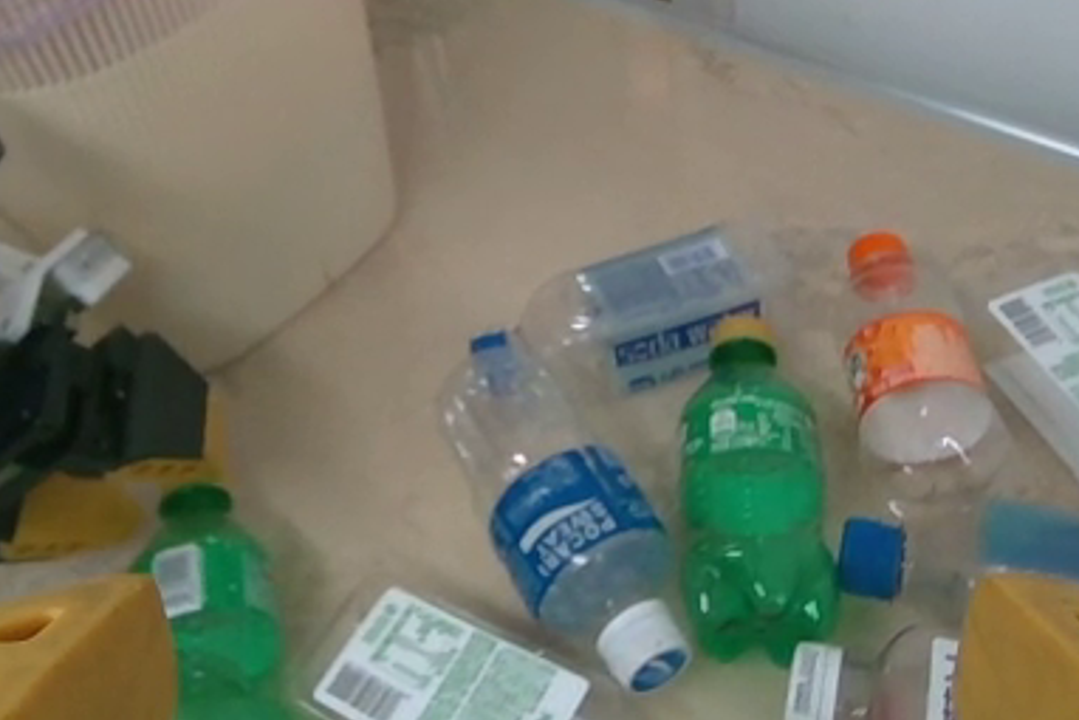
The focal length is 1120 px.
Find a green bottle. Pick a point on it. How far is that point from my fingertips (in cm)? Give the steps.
Where the fingertips would meet: pixel (563, 628), depth ≈ 9.4 cm
Green bottle: pixel (761, 580), depth ≈ 42.3 cm
Ahead = object depth - fingertip depth = 42.3 - 9.4 = 32.9 cm
Right of the fingertips ≈ 7.8 cm
Down from the fingertips ≈ 10.1 cm
Distance = √(ahead² + right² + down²) = √(32.9² + 7.8² + 10.1²) = 35.3 cm
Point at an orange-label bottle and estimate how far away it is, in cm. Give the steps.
Pixel: (922, 345)
Edge pixels: (847, 372), (968, 344)
Size in pixels = √((968 - 847)² + (372 - 344)²) = 124 px
Actual size ≈ 5.4 cm
Depth = focal length · actual size / size in pixels = 1120 · 5.4 / 124 = 48.8 cm
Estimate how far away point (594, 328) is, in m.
0.534
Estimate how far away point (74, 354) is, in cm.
43.0
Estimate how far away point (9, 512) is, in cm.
45.0
